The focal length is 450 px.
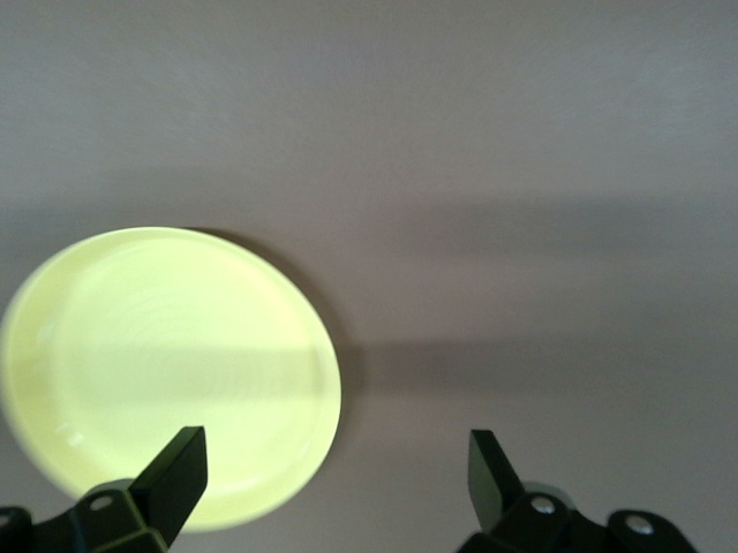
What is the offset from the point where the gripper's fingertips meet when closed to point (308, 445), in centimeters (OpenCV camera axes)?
(-2.6, 3.8, 9.8)

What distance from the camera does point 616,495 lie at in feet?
0.933

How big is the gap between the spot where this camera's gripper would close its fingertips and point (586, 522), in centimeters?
8.5

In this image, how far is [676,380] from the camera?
0.866ft

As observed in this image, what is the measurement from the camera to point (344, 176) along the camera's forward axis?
9.10 inches

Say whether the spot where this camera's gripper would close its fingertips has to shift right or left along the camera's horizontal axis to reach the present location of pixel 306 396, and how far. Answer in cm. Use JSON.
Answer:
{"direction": "left", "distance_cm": 2.7}

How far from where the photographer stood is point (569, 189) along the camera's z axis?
0.769 feet

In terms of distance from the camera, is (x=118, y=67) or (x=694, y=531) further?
(x=694, y=531)

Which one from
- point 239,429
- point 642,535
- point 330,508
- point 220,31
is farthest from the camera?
point 330,508

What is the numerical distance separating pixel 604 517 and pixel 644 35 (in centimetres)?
28.5

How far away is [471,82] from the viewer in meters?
0.220

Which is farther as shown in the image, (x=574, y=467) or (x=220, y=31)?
(x=574, y=467)

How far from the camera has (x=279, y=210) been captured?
0.771ft

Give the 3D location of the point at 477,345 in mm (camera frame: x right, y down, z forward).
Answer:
(61, 38, 256)

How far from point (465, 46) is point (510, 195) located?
0.077 meters

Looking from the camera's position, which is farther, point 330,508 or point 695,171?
point 330,508

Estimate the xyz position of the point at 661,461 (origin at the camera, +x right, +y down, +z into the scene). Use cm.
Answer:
(18.2, 11.5, 27.8)

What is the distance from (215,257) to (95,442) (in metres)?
0.139

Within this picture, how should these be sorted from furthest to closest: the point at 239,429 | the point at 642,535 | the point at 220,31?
the point at 239,429, the point at 220,31, the point at 642,535

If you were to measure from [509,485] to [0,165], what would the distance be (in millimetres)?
277

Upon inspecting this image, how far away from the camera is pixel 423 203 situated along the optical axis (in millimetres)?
235

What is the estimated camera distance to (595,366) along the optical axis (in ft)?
0.856

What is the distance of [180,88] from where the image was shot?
219 mm

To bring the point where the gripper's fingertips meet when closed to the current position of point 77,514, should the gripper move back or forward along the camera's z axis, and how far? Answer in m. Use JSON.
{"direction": "back", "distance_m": 0.063}

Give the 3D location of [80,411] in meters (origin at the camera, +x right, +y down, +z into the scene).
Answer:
(-0.169, 0.078, 0.256)

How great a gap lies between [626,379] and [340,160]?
0.687ft

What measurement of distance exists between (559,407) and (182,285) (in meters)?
0.229
